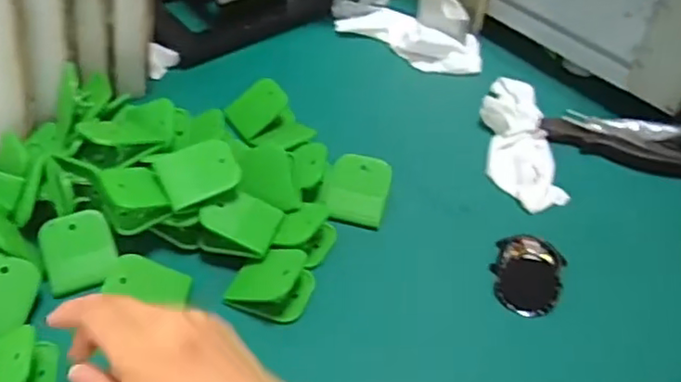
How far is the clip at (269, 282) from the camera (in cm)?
44.7
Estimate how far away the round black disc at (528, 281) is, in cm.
46.2
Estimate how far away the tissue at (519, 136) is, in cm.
56.1
